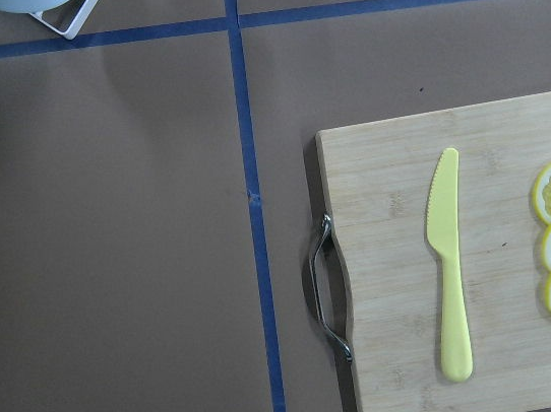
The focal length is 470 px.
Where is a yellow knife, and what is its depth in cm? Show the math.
Location: (448, 264)
Opposite edges: (440, 159), (455, 381)
Apparent span = √((455 − 440)² + (381 − 159)²) = 223 px
Real span ≈ 16.9 cm
Depth = focal length × real span ÷ apparent span = 470 × 16.9 ÷ 223 = 35.6 cm
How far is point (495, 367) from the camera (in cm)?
36.2
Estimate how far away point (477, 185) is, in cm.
35.2
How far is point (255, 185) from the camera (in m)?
0.36
